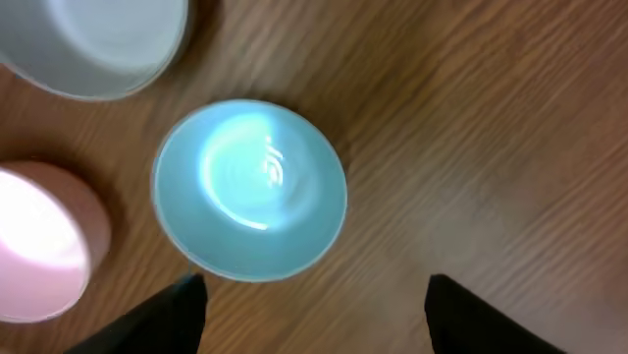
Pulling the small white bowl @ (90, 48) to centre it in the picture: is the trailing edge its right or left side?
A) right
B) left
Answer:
B
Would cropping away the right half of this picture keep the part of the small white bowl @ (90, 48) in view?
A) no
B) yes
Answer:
B
